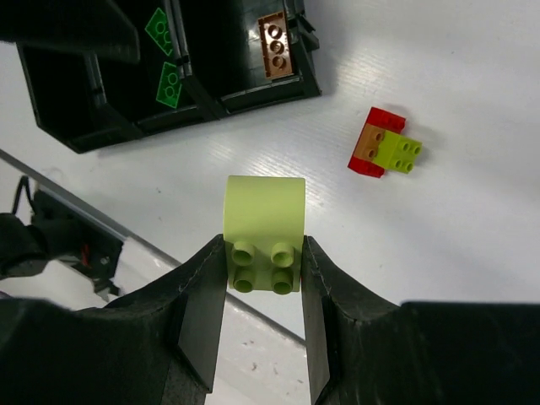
Q: A laser rangefinder at the camera fires one pulse that strikes both the orange lego at (278, 44) and the yellow-green lego at (265, 232). Does the reflection off the orange lego at (278, 44) come back earlier?
A: No
Q: If a sonar at the camera pinged, whose echo would come back first, the orange lego at (278, 44) or the yellow-green lego at (265, 232)?
A: The yellow-green lego
Q: Which side of the photo, top or bottom, should a crop start from so that the orange lego at (278, 44) disappears before the yellow-green lego at (265, 232)?
A: Top
